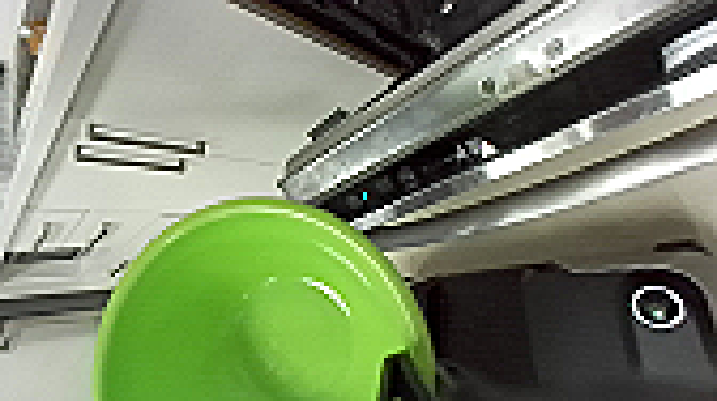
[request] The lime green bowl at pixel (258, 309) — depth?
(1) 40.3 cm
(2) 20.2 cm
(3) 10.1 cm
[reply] 2
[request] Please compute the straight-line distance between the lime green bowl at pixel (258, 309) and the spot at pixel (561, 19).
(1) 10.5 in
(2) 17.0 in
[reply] 1
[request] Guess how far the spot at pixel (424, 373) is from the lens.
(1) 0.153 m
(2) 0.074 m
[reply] 1
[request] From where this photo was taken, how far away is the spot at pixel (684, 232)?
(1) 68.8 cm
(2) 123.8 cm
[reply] 1
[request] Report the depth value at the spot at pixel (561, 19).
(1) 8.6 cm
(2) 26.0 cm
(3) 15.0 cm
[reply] 2
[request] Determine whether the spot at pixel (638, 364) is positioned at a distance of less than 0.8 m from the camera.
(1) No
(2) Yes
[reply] 2
